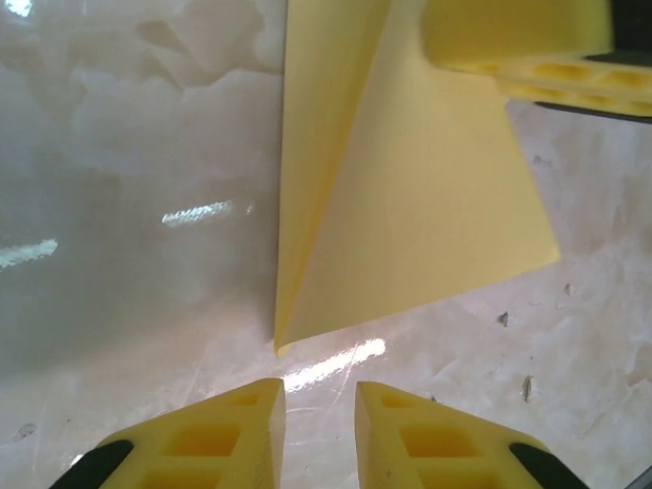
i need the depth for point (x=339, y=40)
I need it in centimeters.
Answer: Close to 14.1 centimeters.
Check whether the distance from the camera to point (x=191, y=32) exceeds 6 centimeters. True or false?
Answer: True
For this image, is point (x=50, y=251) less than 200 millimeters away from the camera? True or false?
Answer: True
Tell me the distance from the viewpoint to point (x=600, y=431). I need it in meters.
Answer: Close to 0.246 meters.
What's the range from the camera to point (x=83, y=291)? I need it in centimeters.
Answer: Roughly 11.9 centimeters from the viewpoint.
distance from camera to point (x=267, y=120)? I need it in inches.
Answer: It's roughly 5.5 inches from the lens.
